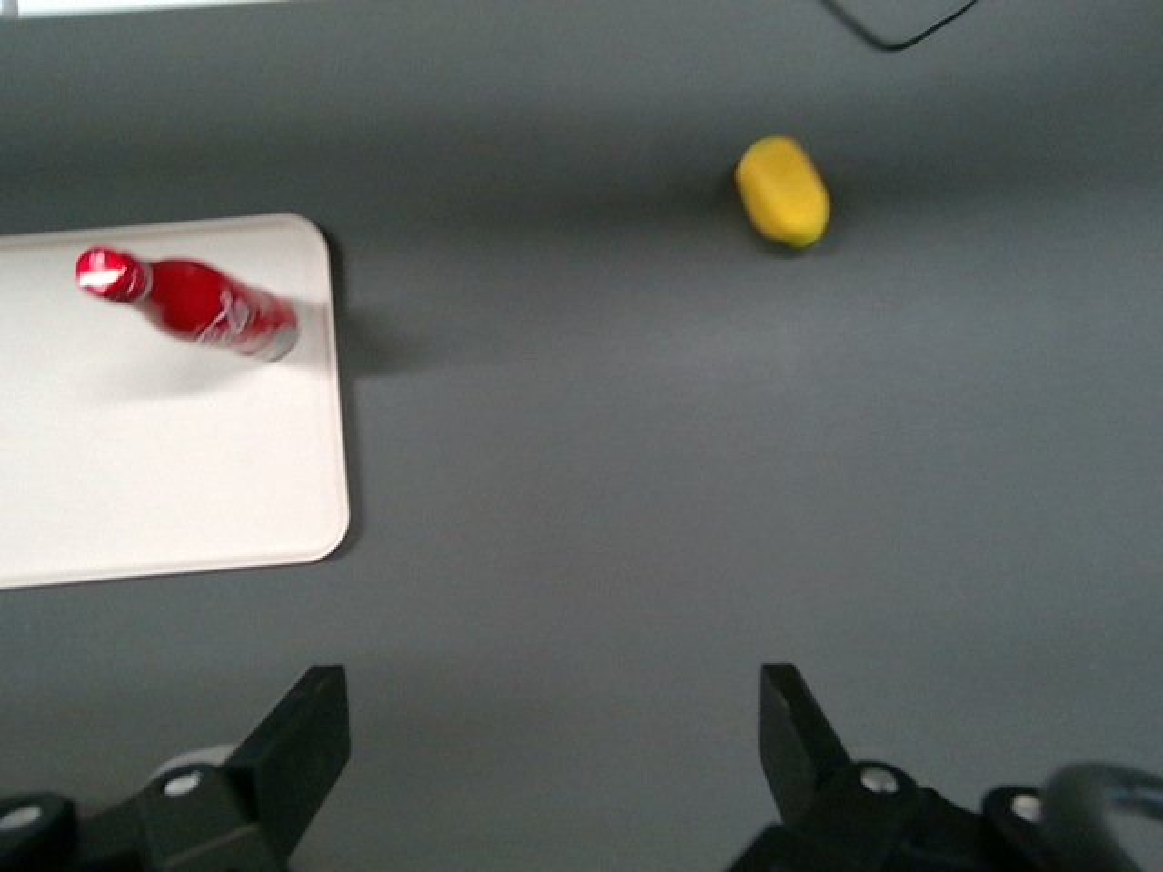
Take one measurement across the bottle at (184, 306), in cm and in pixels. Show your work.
Actual size ~ 4.5 cm
Opposite edges: (175, 335), (199, 264)
Size in the image = sqrt((199 - 175)**2 + (335 - 264)**2) = 75 px
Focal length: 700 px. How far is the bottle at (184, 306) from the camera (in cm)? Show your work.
Distance from the camera = focal length * actual size / size in the image = 700 * 4.5 / 75 = 42.0 cm
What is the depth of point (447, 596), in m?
0.545
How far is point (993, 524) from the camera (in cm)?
55.2
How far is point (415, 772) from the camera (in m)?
0.543
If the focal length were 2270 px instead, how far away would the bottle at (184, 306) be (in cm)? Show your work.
Distance from the camera = focal length * actual size / size in the image = 2270 * 4.5 / 75 = 136.2 cm
